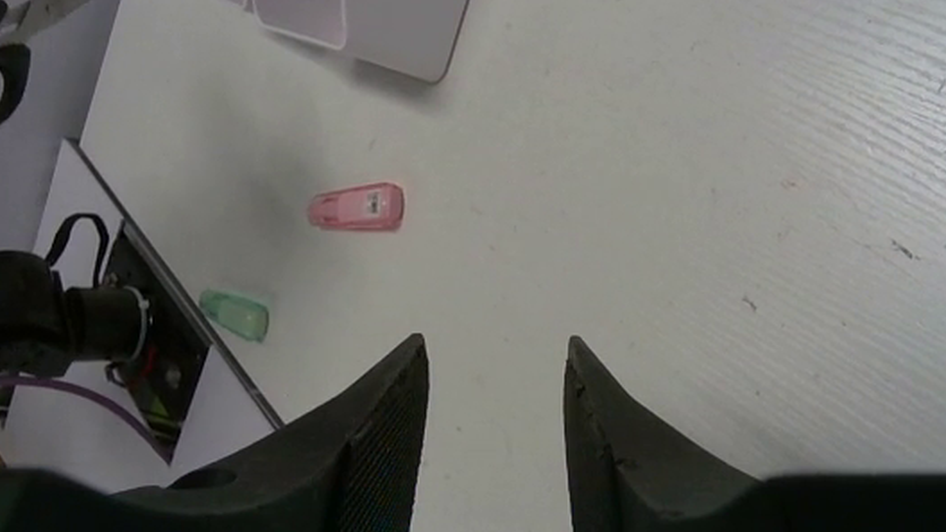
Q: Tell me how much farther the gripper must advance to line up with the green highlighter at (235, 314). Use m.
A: 0.220 m
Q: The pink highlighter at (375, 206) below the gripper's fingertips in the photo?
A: No
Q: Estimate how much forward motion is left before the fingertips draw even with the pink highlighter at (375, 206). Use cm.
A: 21.6 cm
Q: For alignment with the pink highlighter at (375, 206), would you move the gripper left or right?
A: Left
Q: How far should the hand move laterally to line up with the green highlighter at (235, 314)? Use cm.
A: Left by 21.0 cm
